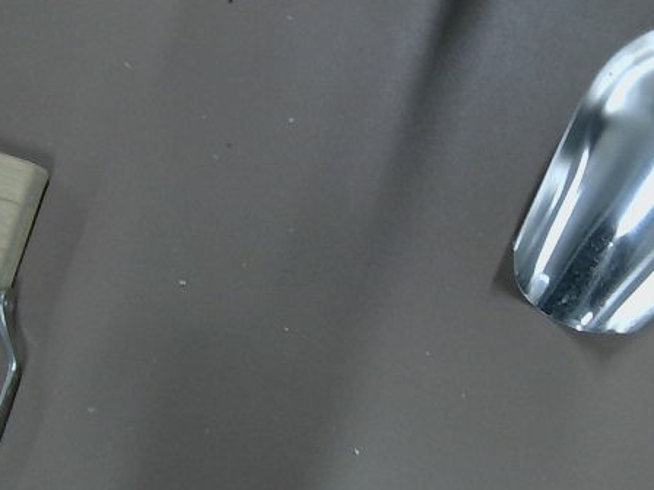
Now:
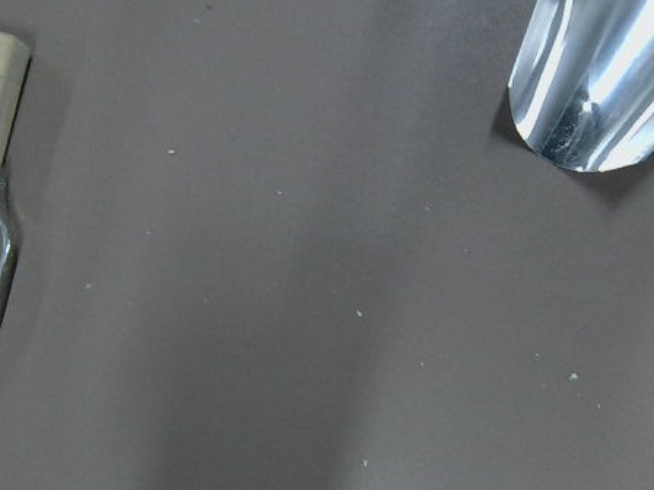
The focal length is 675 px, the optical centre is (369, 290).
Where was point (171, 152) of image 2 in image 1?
[182, 283]
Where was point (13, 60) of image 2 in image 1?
[32, 187]
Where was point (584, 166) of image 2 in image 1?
[579, 326]
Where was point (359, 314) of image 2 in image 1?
[357, 452]
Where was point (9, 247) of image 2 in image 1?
[14, 366]
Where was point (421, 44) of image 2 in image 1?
[430, 195]
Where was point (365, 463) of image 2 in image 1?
out of view
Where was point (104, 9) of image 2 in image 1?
[124, 138]
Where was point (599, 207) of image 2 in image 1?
[590, 363]
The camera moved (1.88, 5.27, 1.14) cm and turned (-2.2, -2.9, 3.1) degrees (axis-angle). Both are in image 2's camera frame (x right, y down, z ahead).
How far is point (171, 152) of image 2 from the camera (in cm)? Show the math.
In image 1: (182, 283)
Lens distortion: small
Corrected for the turn = (182, 283) rotated by (2.2, 2.9, -3.1) degrees = (217, 266)
Shift in y = 266 - 152 = 114 px
Pixels from centre = 266 - 290 = -24 px
Depth = (focal length · move down - pixels from centre · move ahead) / shift = (675 · 5.27 - (-24) · 1.14) / 114 = (3557.25 - (-27.36)) / 114 = 3584.61 / 114 = 31.4 cm
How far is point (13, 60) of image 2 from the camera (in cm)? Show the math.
In image 1: (32, 187)
Lens distortion: small
Corrected for the turn = (32, 187) rotated by (2.2, 2.9, -3.1) degrees = (66, 180)
Shift in y = 180 - 60 = 120 px
Pixels from centre = 180 - 290 = -110 px
Depth = (focal length · move down - pixels from centre · move ahead) / shift = (675 · 5.27 - (-110) · 1.14) / 120 = (3557.25 - (-125.4)) / 120 = 3682.65 / 120 = 30.7 cm
